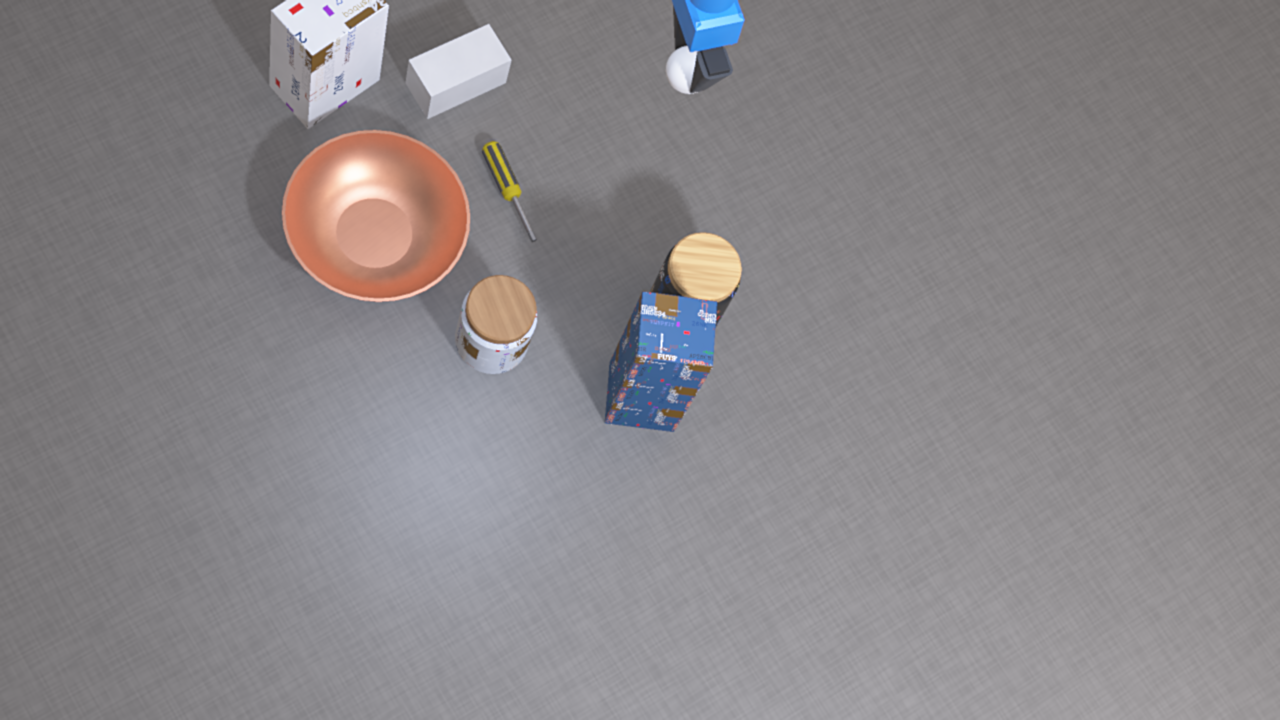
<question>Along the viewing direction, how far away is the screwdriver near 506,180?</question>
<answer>Somewhere near 2.20 m.</answer>
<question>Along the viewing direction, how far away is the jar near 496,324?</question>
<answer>Somewhere near 2.06 m.</answer>
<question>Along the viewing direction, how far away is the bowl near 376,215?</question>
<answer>Somewhere near 2.18 m.</answer>
